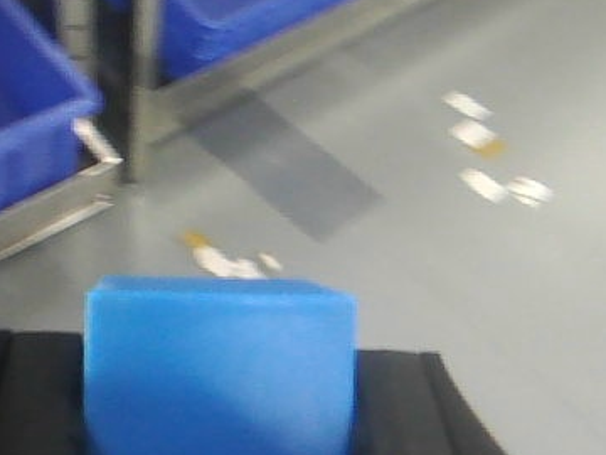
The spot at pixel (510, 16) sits 1.9 m from the camera.
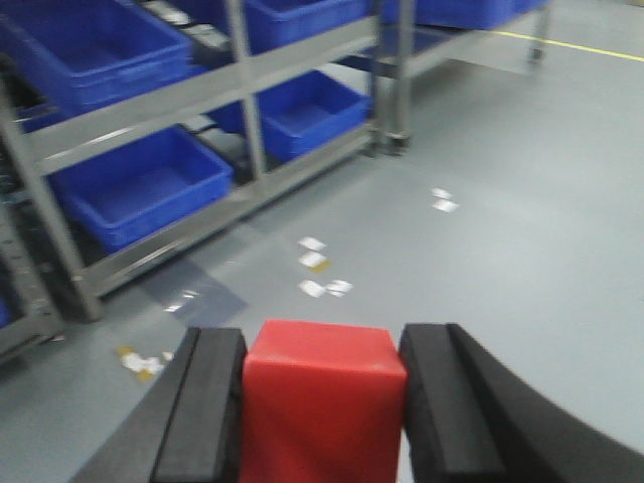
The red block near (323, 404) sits 0.1 m from the camera.
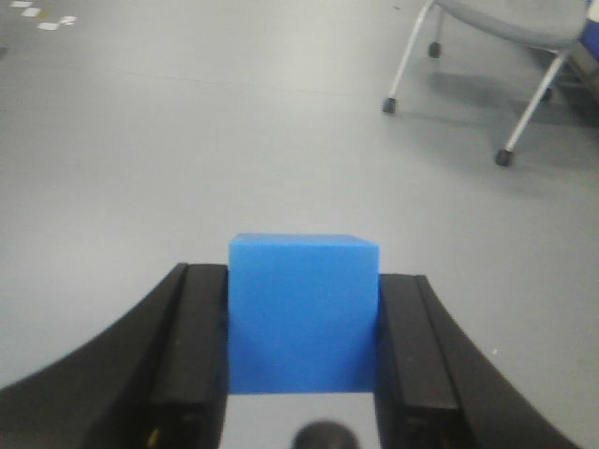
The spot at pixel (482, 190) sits 1.5 m from the camera.
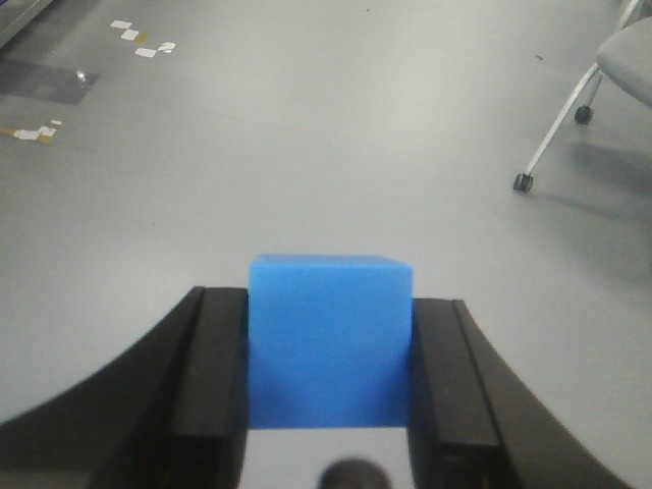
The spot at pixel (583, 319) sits 1.3 m from the camera.
